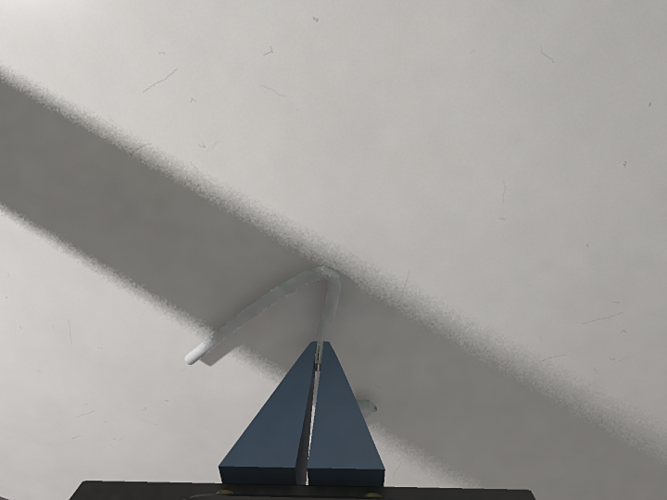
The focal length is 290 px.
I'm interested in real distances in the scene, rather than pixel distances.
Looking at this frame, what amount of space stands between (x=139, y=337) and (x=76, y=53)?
0.14m

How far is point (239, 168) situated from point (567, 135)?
0.13 meters

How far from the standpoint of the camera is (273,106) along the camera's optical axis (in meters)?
0.11

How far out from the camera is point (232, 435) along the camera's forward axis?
0.630 feet

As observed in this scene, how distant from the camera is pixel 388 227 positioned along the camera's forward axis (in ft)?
0.42

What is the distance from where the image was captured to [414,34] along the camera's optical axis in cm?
10.0

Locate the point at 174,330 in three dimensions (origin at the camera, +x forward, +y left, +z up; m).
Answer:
(0.161, 0.087, -0.044)

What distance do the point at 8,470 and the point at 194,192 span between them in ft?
0.97

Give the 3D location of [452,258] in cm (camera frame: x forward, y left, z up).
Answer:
(13.1, -5.3, -0.4)

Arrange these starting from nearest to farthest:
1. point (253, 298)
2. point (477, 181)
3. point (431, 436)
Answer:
point (477, 181), point (253, 298), point (431, 436)

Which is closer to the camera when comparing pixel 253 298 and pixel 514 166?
pixel 514 166

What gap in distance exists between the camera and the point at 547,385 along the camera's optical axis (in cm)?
15.5

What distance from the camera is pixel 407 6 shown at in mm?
97

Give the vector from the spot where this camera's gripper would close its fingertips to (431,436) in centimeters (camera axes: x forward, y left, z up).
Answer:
(3.9, -6.5, -6.8)

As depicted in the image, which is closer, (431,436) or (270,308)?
(270,308)

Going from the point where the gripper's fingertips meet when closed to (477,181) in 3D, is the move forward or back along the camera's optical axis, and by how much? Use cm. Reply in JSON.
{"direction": "back", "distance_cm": 2.0}

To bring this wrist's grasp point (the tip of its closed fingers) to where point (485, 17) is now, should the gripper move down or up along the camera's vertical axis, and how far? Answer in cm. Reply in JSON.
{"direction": "up", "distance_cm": 12.1}

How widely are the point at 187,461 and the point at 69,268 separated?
0.15m

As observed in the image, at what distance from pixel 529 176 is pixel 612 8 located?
5.4 centimetres

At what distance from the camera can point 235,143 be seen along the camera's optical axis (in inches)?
4.69

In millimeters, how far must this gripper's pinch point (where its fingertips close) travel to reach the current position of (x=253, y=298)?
41

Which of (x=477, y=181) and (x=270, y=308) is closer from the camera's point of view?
(x=477, y=181)

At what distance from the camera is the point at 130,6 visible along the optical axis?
0.10 m

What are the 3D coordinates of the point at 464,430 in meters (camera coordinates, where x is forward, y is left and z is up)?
(0.173, -0.077, -0.106)

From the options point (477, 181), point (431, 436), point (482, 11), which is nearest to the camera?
point (482, 11)

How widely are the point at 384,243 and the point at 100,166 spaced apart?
128 mm

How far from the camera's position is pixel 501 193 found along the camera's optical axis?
0.389 ft
